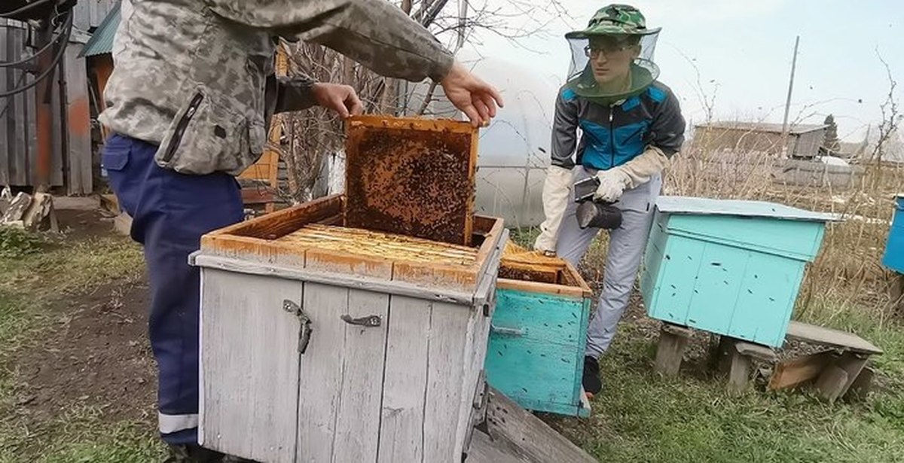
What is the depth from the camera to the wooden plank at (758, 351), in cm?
312.9
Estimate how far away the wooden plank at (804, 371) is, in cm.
335.0
